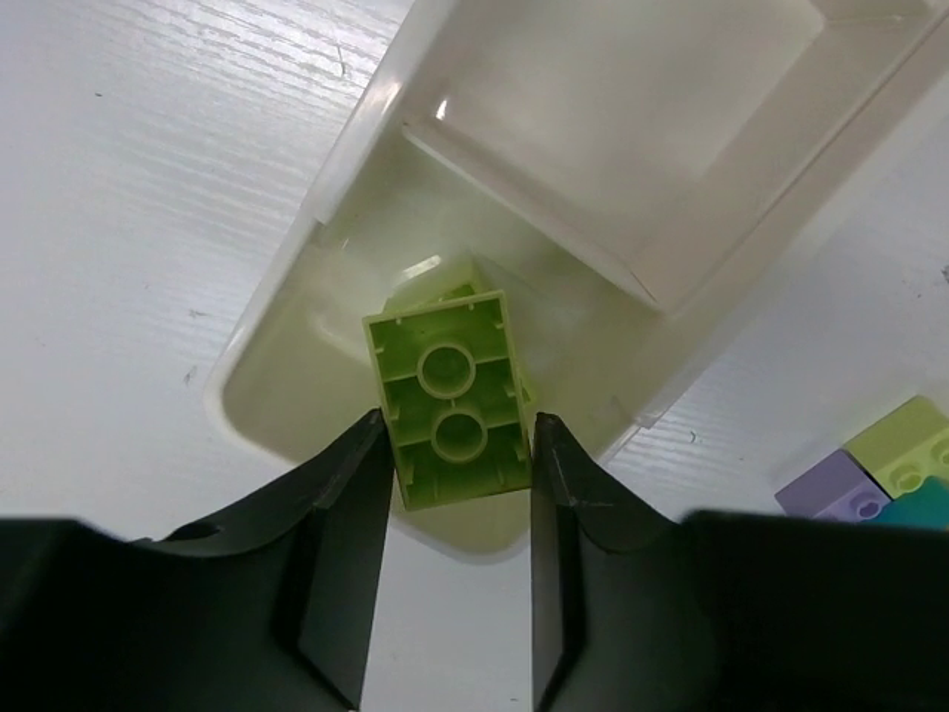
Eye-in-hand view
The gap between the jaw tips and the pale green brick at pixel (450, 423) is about 9 millimetres.
